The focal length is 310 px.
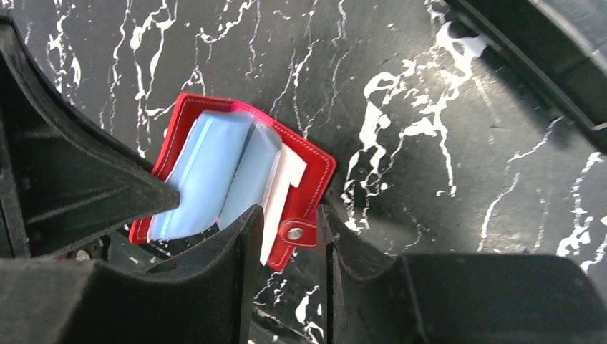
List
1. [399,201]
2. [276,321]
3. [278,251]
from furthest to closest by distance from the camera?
[276,321], [278,251], [399,201]

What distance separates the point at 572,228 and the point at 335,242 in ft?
0.544

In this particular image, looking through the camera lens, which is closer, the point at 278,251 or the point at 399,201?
the point at 399,201

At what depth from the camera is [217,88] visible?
0.248 metres

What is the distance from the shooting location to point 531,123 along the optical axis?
0.572ft

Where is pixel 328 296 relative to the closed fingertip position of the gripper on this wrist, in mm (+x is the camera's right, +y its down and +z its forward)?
(17, 25, -41)

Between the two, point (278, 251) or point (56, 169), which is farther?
point (278, 251)

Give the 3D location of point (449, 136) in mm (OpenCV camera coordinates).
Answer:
(90, -24, 191)

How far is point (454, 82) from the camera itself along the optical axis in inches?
7.28

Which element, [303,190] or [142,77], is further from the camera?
[142,77]

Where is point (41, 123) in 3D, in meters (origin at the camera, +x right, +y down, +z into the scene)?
(-0.105, -0.021, 0.123)

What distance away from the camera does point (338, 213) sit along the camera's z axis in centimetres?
22.8

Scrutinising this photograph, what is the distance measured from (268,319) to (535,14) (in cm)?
27.3

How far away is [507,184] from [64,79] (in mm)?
403

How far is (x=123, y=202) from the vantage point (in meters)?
0.169

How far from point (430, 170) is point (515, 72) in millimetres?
71

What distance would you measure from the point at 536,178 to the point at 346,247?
0.152m

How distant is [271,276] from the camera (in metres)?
0.260

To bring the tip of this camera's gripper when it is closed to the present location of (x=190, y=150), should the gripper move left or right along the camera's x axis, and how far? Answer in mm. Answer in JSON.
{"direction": "left", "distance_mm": 59}

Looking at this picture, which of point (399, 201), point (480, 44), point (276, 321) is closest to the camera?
point (480, 44)

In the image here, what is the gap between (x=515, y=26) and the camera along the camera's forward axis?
5.64 inches

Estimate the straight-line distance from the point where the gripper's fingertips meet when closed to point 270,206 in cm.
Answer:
7.3

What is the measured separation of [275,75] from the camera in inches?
8.94

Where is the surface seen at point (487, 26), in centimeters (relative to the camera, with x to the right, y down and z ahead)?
(9.1, -7.4, 15.3)

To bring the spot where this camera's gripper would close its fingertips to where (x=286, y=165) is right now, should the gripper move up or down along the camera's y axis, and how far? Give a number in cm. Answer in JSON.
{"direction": "up", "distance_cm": 2.5}

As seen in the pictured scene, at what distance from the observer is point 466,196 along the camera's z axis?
0.193 meters

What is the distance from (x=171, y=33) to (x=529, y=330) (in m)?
0.293
